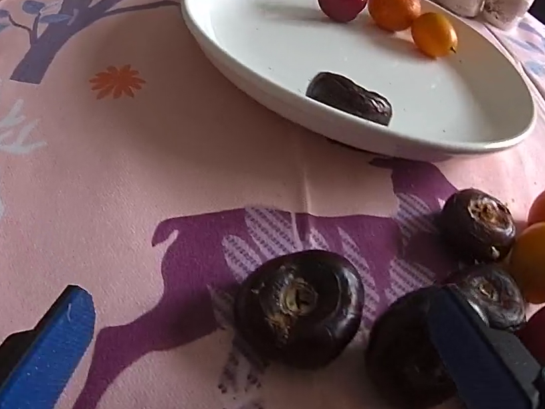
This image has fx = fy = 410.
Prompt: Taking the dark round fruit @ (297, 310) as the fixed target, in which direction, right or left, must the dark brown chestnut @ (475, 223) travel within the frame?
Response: Left

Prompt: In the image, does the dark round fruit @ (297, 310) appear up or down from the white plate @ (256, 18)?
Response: Down

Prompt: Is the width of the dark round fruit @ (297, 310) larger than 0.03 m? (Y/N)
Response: Y

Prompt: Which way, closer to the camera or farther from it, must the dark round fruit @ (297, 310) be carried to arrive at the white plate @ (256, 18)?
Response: Farther

